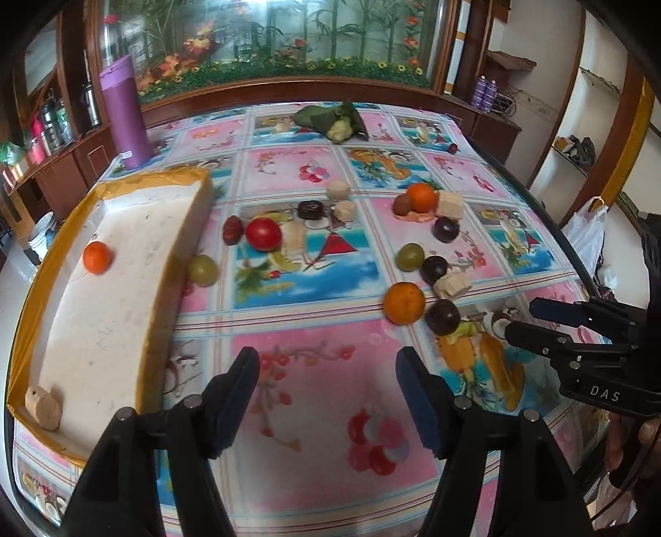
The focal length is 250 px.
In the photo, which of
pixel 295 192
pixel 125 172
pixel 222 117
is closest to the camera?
pixel 295 192

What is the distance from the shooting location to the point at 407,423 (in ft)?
0.470

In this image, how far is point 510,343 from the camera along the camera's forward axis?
0.143m

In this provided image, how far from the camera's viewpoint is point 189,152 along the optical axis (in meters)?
0.348

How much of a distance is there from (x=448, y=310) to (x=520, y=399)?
0.105 metres

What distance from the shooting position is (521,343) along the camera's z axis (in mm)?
133

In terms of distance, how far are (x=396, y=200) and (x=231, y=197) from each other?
186 millimetres

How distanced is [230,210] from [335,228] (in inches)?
4.50

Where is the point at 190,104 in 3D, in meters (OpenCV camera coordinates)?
(-0.651, -0.862, 0.852)

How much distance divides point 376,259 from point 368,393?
11.8 cm

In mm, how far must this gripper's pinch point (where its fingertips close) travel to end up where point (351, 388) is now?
46

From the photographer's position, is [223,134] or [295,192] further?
[223,134]

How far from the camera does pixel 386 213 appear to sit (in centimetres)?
26.3

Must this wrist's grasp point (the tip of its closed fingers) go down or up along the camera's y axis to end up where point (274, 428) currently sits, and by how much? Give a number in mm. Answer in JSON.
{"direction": "down", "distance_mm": 55}

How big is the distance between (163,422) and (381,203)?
0.277 metres

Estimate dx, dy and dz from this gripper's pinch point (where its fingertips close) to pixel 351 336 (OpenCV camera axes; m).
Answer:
(0.018, 0.002, 0.049)

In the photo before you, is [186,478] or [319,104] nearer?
[186,478]

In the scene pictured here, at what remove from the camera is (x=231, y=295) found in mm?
193

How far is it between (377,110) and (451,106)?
100.2 centimetres

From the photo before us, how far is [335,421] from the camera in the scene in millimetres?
143

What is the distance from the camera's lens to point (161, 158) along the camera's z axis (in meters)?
0.339

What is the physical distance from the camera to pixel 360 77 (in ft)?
3.130

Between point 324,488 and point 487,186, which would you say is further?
point 487,186

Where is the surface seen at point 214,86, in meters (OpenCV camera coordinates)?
(-0.524, -0.923, 0.828)

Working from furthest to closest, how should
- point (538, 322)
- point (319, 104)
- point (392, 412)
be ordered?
point (319, 104) > point (538, 322) > point (392, 412)

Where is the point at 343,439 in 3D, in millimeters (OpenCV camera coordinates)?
(11, 96, 136)

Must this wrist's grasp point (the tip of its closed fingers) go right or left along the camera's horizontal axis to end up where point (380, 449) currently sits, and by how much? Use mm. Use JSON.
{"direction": "right", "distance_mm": 34}
